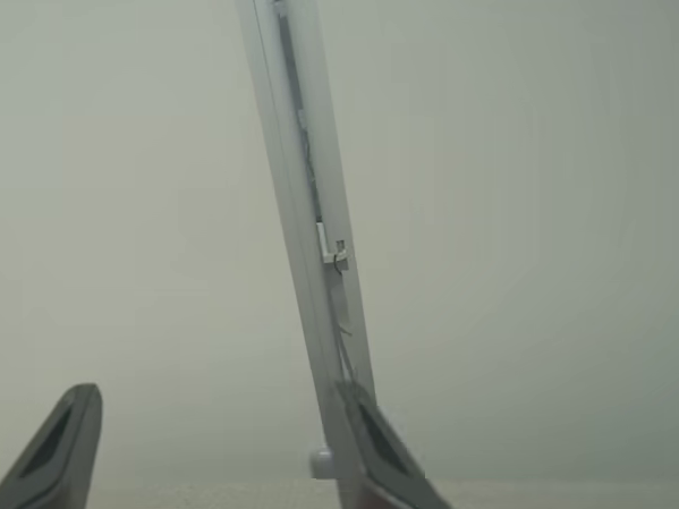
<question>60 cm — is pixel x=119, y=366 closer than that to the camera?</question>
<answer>No</answer>
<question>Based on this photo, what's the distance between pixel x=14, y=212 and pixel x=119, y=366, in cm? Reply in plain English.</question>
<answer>Best guess: 26.3 cm.</answer>
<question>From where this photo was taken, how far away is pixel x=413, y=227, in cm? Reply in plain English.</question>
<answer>Depth: 64.2 cm.</answer>
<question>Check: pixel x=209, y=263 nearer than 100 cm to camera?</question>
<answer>Yes</answer>
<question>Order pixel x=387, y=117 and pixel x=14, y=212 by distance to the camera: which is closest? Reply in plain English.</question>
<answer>Closer: pixel x=387, y=117</answer>
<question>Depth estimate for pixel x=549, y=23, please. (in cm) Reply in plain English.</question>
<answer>Roughly 58.1 cm.</answer>
